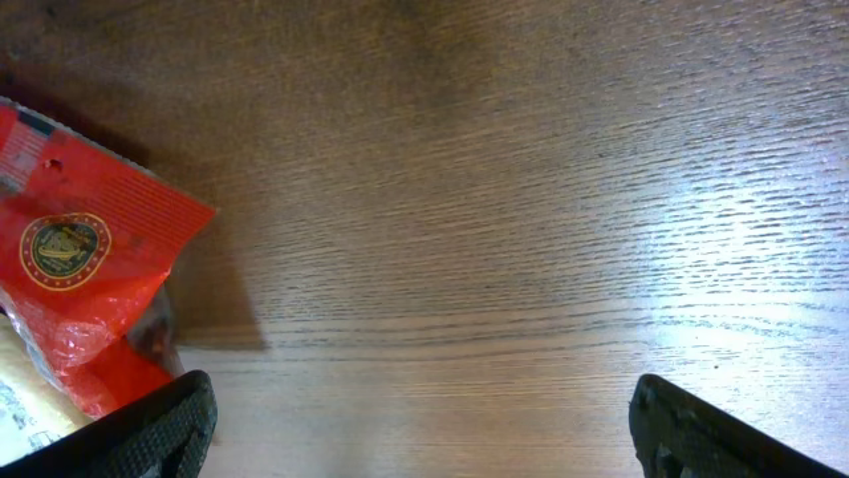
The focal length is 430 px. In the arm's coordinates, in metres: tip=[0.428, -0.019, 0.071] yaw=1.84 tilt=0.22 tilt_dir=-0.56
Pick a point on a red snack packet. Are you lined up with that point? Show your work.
Red snack packet: pixel (98, 226)
Spot straight below the gripper: (455, 218)
Error right in the image ≈ -0.120 m
Error up in the image ≈ 0.003 m
Image right, in the arm's axes = (cos(yaw), sin(yaw)) = (cos(1.84), sin(1.84)) = (-0.266, 0.964)
Image up, in the arm's axes = (-sin(yaw), cos(yaw)) = (-0.964, -0.266)
Move = error right × image right + error up × image up = -0.120 × (-0.266, 0.964) + 0.003 × (-0.964, -0.266) = (0.029, -0.116) m
New position = tip + move = (0.428, -0.019) + (0.029, -0.116) = (0.457, -0.135) m
Distance to move = √(0.029² + (-0.116)²) = 0.120 m
Lined up (within 0.02 m)? 0.120 ≥ 0.02, so no
